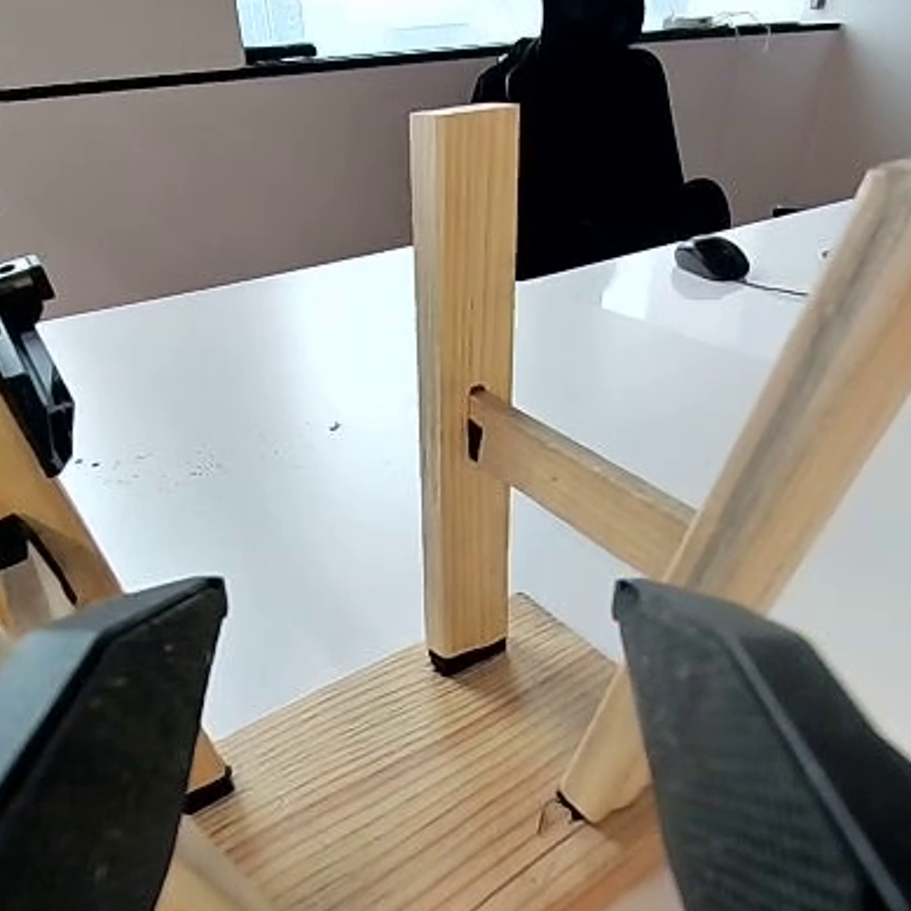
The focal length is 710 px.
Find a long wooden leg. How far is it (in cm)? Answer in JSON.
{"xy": [462, 146], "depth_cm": 19.2}
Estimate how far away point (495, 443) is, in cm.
22.9
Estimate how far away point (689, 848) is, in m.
0.08
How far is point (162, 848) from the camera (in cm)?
8.3
